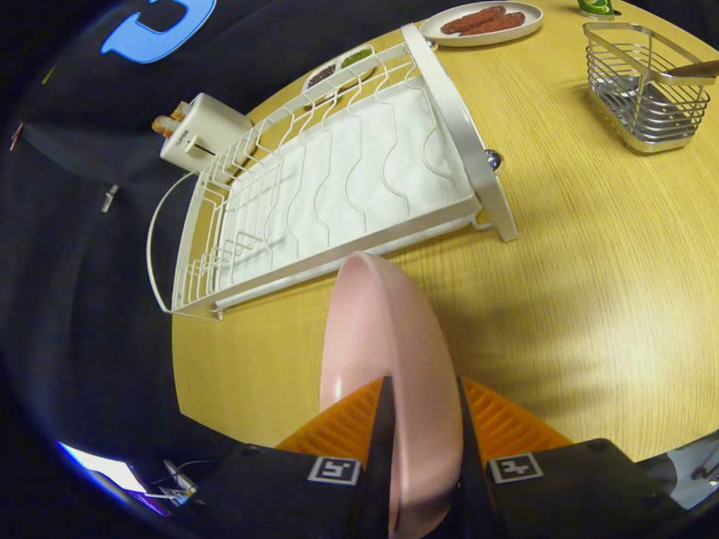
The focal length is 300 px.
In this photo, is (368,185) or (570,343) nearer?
(570,343)

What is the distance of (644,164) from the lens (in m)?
0.140

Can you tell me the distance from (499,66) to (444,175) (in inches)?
8.08

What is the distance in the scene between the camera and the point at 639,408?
10.8cm

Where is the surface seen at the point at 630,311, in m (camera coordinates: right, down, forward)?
(0.171, 0.034, 0.133)

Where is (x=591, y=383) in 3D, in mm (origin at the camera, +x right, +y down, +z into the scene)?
(143, 88, 137)

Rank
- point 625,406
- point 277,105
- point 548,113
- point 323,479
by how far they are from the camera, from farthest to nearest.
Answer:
point 277,105, point 548,113, point 625,406, point 323,479

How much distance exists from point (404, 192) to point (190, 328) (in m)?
0.437

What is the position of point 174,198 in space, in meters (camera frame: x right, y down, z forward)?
(-0.630, -0.255, 0.833)

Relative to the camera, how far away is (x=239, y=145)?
0.385 m

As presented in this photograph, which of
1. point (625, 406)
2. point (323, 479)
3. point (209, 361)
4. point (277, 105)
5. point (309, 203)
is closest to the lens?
point (323, 479)

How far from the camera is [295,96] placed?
0.502 metres

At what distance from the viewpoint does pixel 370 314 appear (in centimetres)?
23.4

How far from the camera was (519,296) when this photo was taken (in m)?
0.186

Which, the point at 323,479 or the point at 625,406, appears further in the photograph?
the point at 625,406

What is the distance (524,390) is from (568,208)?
156mm

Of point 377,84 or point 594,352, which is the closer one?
point 594,352

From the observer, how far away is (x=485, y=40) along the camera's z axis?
0.832 feet

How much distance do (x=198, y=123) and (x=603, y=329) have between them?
58.9 centimetres

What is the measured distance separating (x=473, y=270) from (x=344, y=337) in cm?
12.0

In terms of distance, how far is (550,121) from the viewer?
0.202 metres

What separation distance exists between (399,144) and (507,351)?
0.247m

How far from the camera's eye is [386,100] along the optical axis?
0.318 m
